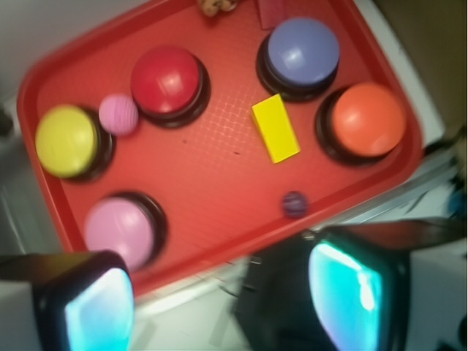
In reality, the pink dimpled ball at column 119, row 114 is 40 mm wide.
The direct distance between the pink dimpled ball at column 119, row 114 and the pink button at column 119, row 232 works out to 119 mm.
